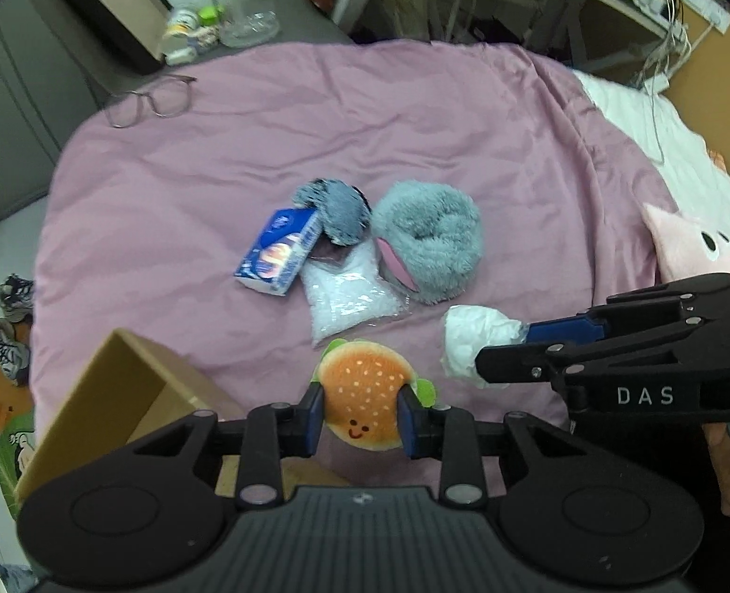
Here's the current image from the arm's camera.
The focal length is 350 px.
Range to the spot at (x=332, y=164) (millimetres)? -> 335 millimetres.
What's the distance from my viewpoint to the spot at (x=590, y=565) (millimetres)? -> 34 millimetres.
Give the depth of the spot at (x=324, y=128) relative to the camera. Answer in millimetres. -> 358 millimetres.
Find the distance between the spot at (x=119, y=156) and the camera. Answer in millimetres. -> 317 millimetres.
